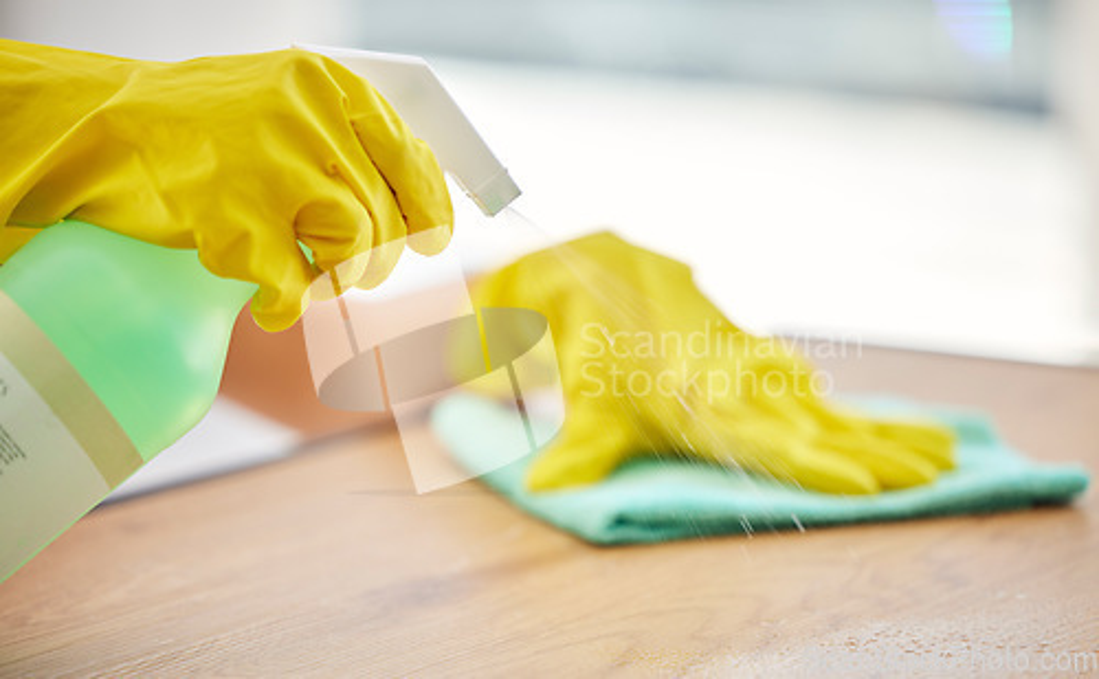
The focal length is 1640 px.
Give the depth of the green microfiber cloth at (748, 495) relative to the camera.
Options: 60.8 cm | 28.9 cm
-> 60.8 cm
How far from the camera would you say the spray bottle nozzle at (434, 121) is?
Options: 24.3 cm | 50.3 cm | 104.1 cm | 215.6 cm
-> 50.3 cm
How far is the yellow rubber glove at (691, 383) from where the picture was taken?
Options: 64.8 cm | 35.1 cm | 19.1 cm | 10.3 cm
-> 64.8 cm
